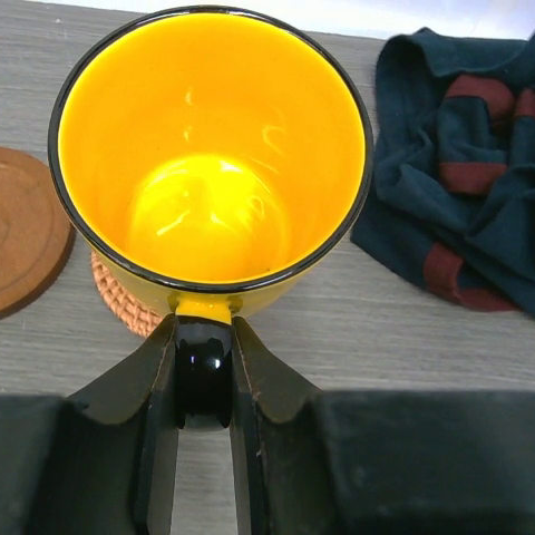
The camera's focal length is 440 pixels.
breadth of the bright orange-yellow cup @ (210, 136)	81 mm
